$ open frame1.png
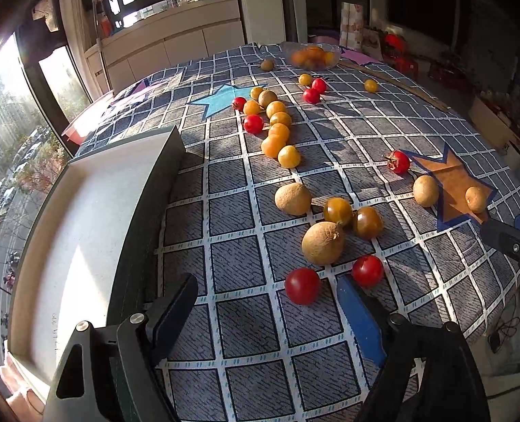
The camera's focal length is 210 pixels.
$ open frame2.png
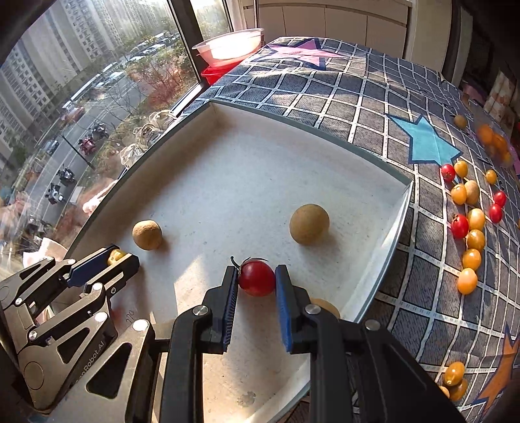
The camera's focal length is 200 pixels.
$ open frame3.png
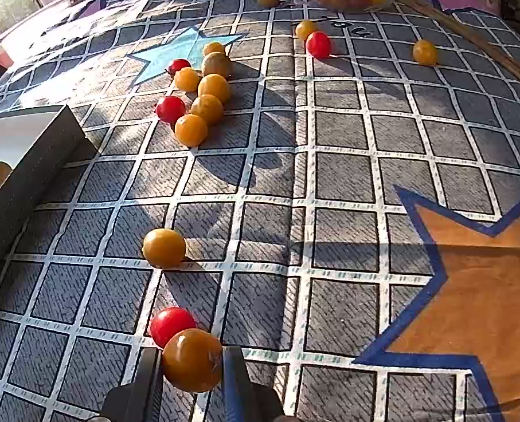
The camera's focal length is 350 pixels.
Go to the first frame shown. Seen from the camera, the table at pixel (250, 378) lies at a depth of 9 cm.
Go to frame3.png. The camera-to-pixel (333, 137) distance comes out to 22 cm.
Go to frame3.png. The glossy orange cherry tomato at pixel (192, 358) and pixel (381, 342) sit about 9 cm from each other.
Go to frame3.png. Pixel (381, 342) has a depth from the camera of 14 cm.
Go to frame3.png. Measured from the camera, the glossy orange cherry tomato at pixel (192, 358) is 10 cm away.
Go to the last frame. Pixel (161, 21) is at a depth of 39 cm.
